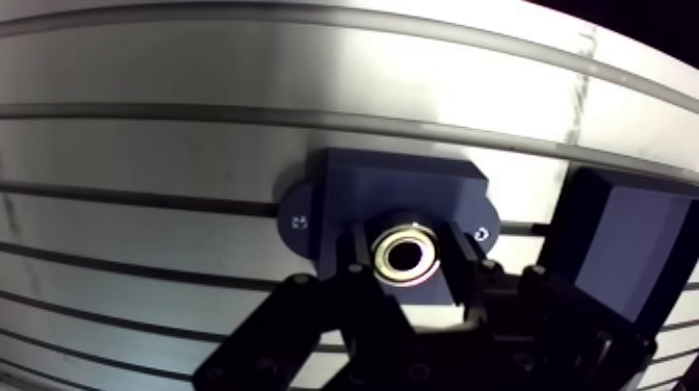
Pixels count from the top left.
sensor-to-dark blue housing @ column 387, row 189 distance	0.176m
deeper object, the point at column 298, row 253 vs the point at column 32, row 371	the point at column 32, row 371
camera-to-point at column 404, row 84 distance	0.179m
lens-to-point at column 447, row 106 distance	0.183m
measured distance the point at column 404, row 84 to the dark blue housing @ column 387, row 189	0.050m
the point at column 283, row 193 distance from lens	0.202m
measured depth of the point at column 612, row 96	0.180m
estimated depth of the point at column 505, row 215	0.211m
